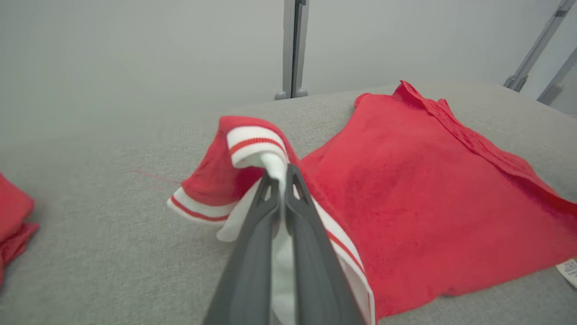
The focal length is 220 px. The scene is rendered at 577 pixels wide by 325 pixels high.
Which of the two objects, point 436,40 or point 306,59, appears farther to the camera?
point 436,40

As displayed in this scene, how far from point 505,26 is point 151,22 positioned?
1.158 meters

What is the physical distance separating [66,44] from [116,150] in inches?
15.29

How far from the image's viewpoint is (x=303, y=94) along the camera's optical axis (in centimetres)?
71.0

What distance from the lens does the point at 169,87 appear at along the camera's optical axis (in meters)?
0.578

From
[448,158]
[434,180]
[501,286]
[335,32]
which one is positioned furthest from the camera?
[335,32]

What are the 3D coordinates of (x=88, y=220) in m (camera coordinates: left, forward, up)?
(0.187, 0.200, -0.060)

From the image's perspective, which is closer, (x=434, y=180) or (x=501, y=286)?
(x=501, y=286)

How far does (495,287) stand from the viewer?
6.48 inches

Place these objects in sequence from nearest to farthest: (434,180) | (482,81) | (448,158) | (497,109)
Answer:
1. (434,180)
2. (448,158)
3. (497,109)
4. (482,81)

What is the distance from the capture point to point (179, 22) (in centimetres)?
49.5

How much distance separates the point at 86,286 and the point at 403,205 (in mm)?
262

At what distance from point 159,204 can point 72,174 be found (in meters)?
0.132

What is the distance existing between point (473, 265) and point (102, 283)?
0.291 meters

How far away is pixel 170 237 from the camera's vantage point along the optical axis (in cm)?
18.8

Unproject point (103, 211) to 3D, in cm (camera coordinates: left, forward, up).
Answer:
(17.9, 20.8, -5.3)

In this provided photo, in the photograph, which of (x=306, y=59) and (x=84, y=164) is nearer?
(x=84, y=164)

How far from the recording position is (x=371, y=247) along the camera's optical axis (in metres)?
0.168

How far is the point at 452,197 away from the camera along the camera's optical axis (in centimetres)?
20.8

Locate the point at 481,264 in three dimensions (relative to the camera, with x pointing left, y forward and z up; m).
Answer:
(-0.157, 0.173, -0.088)

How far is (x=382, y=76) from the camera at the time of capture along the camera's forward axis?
75.8 cm

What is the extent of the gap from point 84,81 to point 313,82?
60.1 centimetres

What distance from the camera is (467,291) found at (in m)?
0.161
